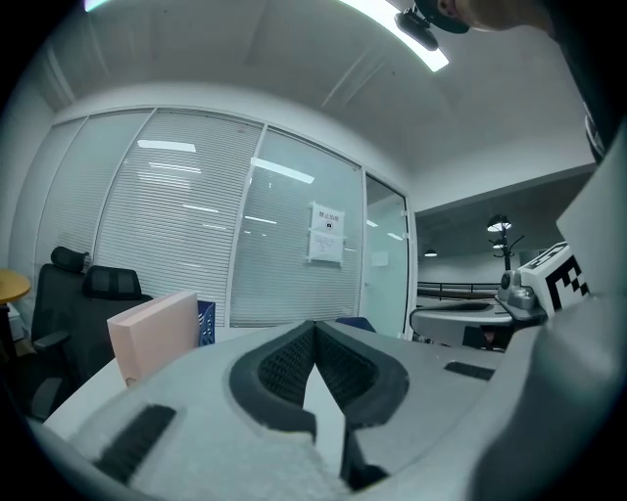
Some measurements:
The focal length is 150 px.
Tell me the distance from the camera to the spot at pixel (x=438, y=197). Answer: about 169 centimetres
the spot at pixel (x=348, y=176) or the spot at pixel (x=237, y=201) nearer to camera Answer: the spot at pixel (x=237, y=201)
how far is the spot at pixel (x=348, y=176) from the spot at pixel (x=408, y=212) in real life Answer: about 117 centimetres
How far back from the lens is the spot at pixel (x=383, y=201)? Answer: about 177 centimetres
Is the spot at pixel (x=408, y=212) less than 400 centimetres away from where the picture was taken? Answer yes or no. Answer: yes
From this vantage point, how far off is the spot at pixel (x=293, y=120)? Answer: about 119 centimetres
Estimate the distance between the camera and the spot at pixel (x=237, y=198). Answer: about 92 centimetres
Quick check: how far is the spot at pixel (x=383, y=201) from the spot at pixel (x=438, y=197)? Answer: about 89 centimetres
